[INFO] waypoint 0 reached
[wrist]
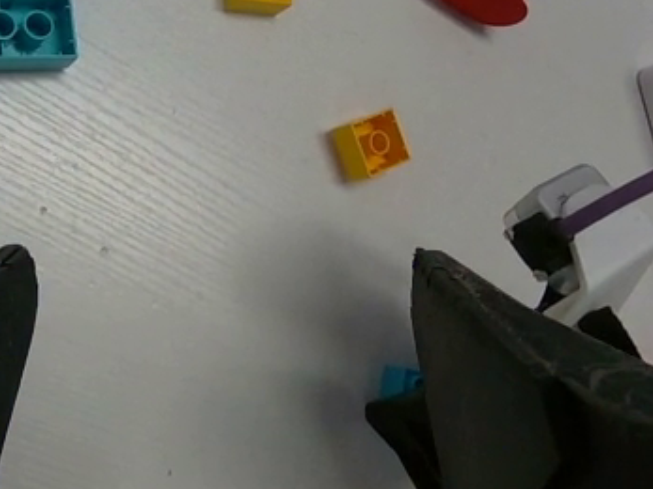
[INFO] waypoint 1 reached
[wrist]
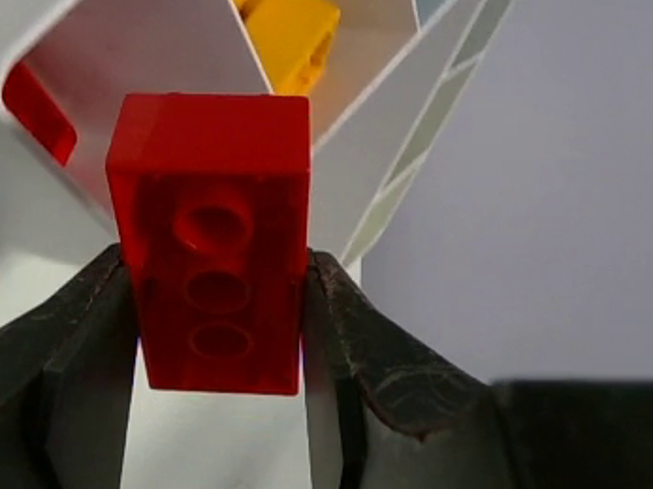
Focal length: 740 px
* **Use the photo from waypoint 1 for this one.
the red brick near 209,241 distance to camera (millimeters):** 124
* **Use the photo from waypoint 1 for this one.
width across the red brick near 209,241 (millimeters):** 31
